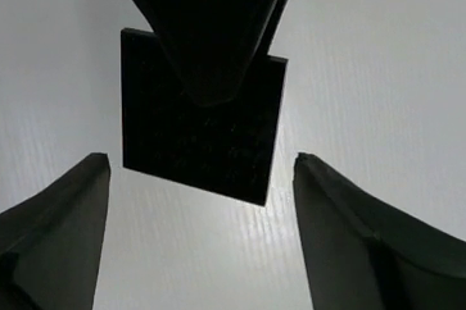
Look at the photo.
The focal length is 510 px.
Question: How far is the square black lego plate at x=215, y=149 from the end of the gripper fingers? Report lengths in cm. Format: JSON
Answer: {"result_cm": 0.6}

